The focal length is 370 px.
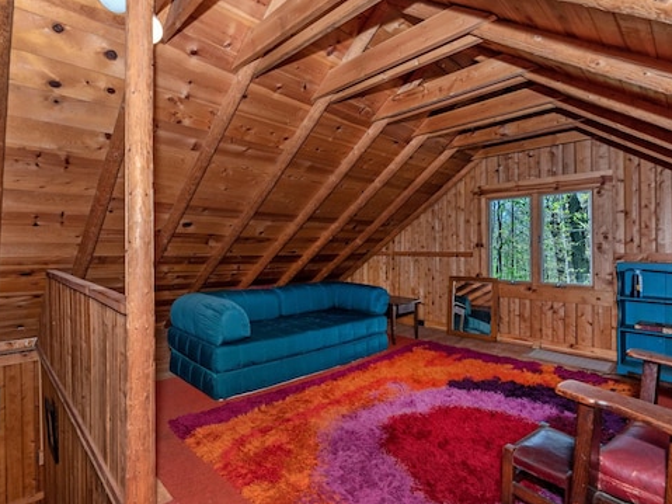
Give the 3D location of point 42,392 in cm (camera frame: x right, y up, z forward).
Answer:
(-325, -155, 402)

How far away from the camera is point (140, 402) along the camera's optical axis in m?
1.53

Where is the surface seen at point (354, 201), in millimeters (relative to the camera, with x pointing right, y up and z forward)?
(215, 619, 4500)

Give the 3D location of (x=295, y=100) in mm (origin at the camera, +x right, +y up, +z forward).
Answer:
(-332, 1231, 2969)

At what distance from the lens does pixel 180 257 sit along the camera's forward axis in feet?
12.4

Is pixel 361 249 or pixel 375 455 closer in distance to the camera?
pixel 375 455

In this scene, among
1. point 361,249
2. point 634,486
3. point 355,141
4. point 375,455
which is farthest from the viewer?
point 361,249

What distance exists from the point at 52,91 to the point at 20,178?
709 millimetres

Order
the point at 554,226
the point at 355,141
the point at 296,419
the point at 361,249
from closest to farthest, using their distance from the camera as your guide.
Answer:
the point at 296,419 < the point at 355,141 < the point at 554,226 < the point at 361,249

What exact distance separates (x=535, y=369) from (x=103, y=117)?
4285 millimetres

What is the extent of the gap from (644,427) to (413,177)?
355 cm

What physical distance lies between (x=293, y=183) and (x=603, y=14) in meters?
2.70

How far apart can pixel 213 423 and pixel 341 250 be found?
3.33m

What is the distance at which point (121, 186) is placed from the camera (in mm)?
2745

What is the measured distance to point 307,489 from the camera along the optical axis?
1939mm

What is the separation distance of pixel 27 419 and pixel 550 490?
16.5ft

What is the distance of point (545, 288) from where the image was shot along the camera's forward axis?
474 centimetres

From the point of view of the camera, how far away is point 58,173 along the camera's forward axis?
2454mm

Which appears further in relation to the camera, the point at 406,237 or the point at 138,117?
the point at 406,237

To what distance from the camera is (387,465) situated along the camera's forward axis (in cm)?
215

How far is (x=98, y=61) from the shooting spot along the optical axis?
6.73 ft

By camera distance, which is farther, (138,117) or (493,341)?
(493,341)

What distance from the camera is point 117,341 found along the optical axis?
5.49ft
